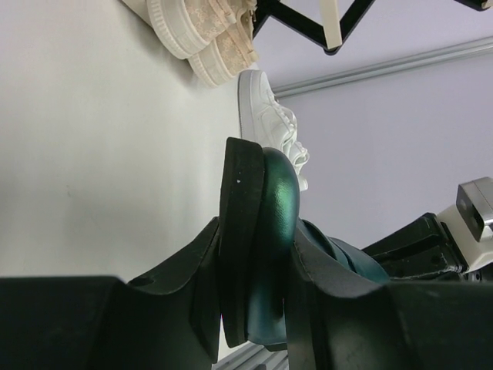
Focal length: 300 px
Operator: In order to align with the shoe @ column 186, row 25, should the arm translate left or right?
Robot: The answer is left.
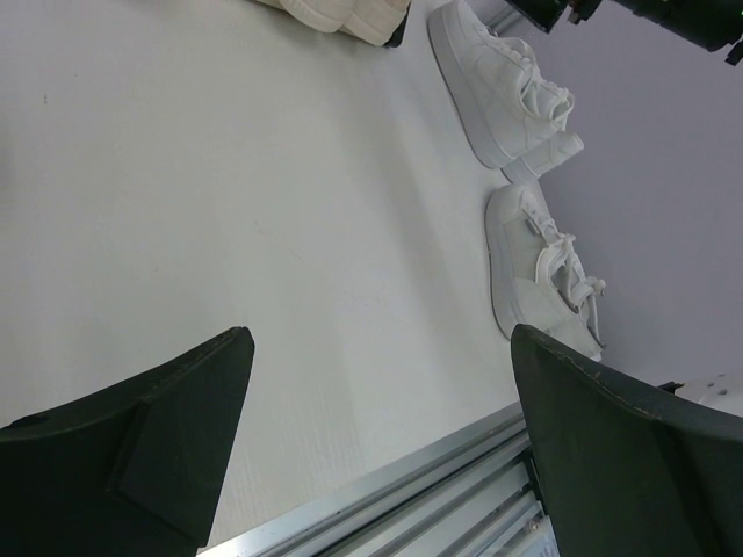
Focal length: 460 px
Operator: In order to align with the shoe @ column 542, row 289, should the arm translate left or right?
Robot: The answer is right.
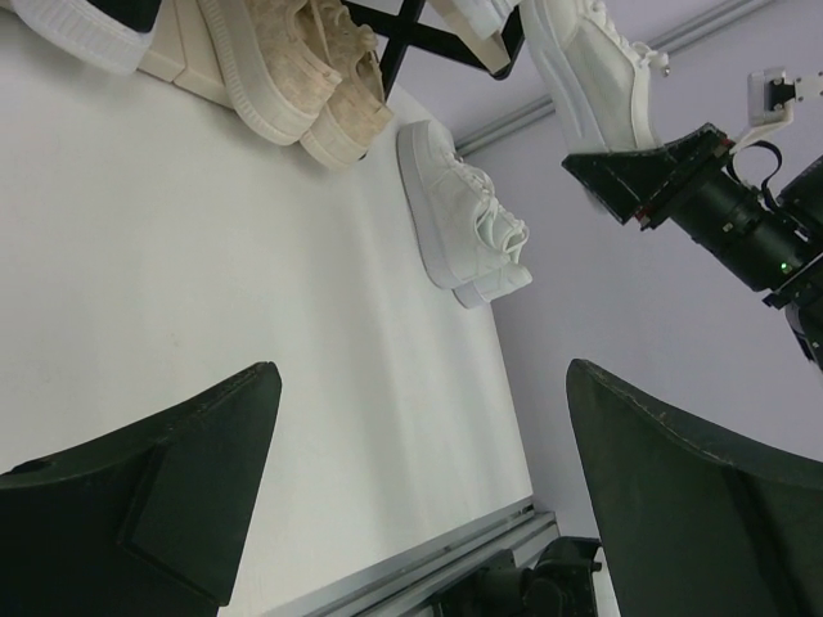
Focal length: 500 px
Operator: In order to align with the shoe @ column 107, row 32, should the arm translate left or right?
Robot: The answer is left.
